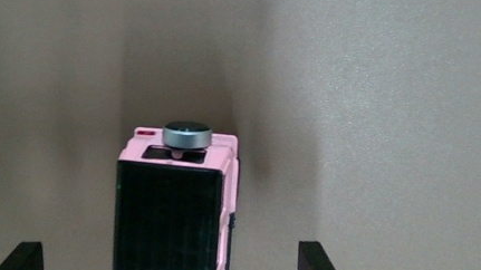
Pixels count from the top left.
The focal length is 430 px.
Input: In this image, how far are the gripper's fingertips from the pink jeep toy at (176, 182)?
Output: Estimated at 0.029 metres.
